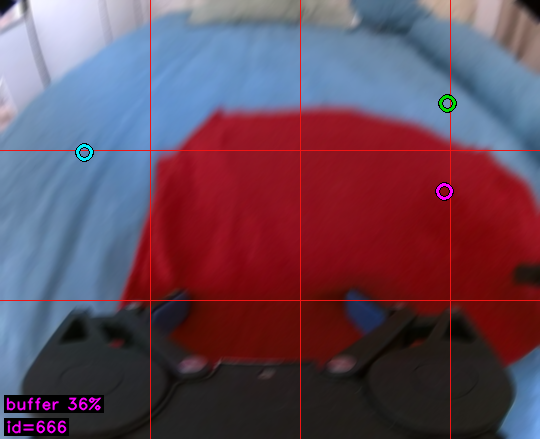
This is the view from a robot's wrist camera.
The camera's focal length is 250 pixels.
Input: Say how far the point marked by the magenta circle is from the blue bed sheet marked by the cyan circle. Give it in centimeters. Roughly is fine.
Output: Around 37 centimeters.
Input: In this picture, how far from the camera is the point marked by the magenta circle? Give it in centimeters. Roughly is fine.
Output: About 19 centimeters from the camera.
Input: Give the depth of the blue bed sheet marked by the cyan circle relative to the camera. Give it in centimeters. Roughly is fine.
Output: About 21 centimeters.
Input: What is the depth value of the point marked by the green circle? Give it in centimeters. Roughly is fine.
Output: Somewhere near 32 centimeters.
